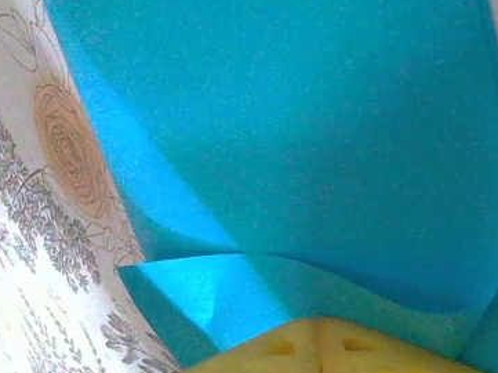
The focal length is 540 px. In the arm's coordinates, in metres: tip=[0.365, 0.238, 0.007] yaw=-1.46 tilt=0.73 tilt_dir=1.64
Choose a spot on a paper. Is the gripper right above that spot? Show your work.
Paper: at (286, 43)
Going straight down, the gripper lands at: (326, 341)
Offset right in the image: about -0.006 m
Offset up in the image: about 0.051 m
Image right, in the arm's axes = (cos(yaw), sin(yaw)) = (cos(-1.46), sin(-1.46)) = (0.111, -0.994)
Image up, in the arm's axes = (-sin(yaw), cos(yaw)) = (0.994, 0.111)
Move = offset right * image right + offset up * image up = -0.006 * (0.111, -0.994) + 0.051 * (0.994, 0.111) = (0.050, 0.012) m
Goal = tip + move = (0.365, 0.238) + (0.050, 0.012) = (0.415, 0.250) m
Length of the move = sqrt(0.050^2 + 0.012^2) = 0.051 m
Lined up (within 0.02 m)? 0.051 >= 0.02, so no
